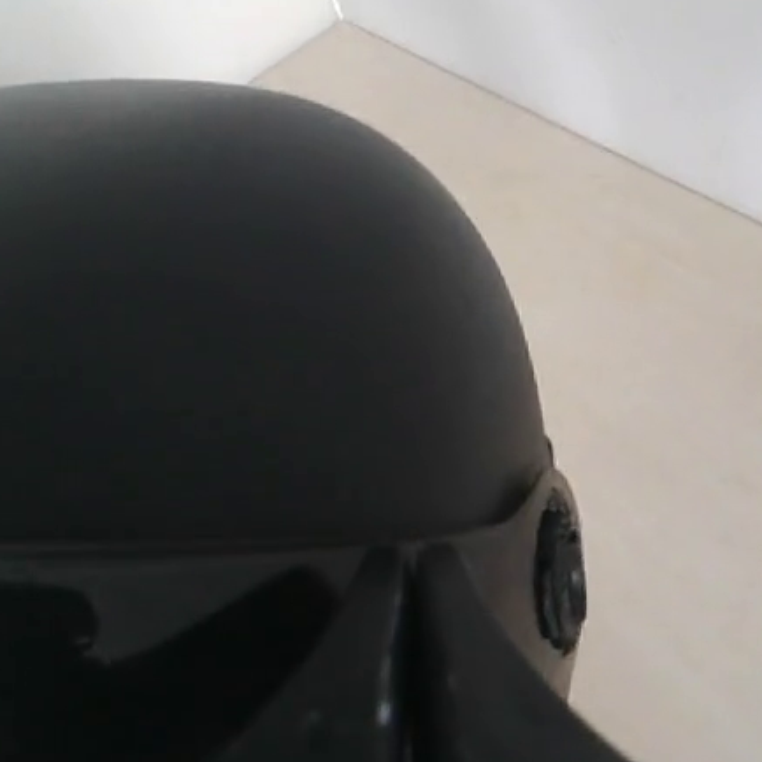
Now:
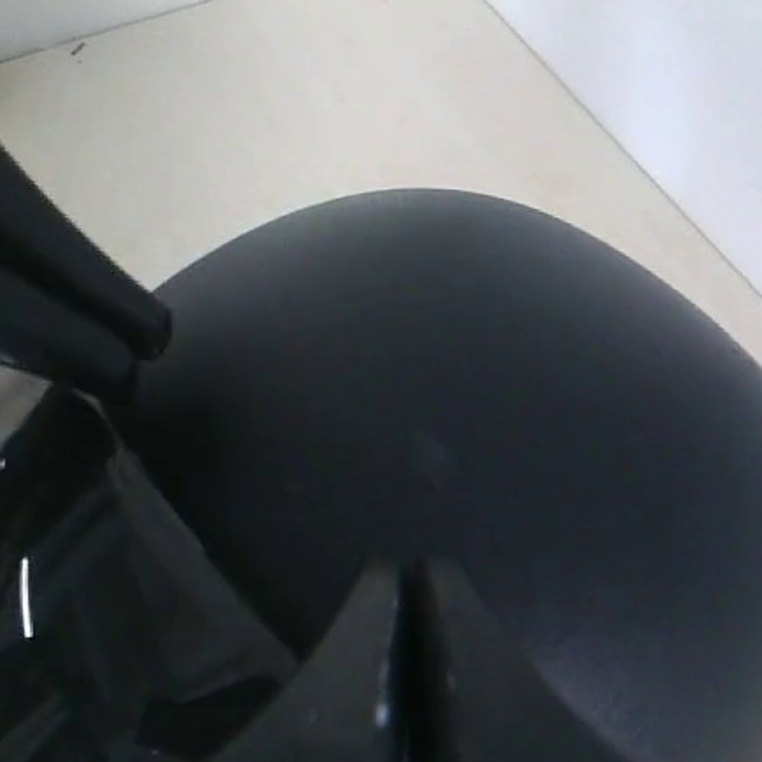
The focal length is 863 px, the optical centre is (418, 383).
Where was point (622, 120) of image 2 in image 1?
[552, 99]
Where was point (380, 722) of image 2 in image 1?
on the gripper
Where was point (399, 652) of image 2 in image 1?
on the gripper
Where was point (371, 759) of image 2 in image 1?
on the gripper
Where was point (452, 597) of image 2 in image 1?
on the gripper
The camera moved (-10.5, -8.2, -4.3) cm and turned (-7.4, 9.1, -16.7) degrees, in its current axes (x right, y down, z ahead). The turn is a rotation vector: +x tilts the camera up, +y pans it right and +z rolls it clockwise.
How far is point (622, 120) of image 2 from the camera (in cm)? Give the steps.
Match in image 1: (552, 99)
Lens distortion: small
With the camera's turn undone = (552, 99) rotated by (7.4, -9.1, 16.7) degrees = (513, 11)
Disparity in x = 513 - 622 = -109 px
Pixels from centre = 513 - 418 = 95 px
Depth = (focal length * move right - pixels from centre * move ahead) / disparity = (863 * (-10.5) - 95 * (-4.3)) / (-109) = (-9061.5 - (-408.5)) / (-109) = -8653 / (-109) = 79.4 cm
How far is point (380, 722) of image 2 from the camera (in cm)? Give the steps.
Match in image 1: it moves with the camera, so can't triangulate
Depth by eye: about 7.6 cm
